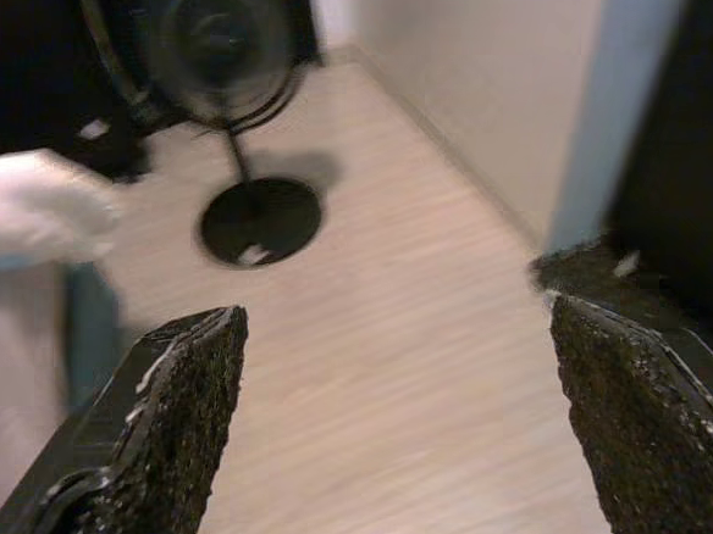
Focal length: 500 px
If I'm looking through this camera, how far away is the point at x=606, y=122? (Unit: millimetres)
It's 840 mm away.
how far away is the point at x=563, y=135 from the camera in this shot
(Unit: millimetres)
I'd estimate 856 mm.
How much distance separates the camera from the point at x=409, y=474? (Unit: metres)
Approximately 0.820 m.
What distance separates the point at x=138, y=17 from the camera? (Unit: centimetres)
The point at x=138, y=17 sits about 82.5 cm away.
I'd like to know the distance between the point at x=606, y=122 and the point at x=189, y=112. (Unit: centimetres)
The distance is about 74.2 cm.
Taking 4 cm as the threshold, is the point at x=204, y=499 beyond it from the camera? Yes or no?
yes
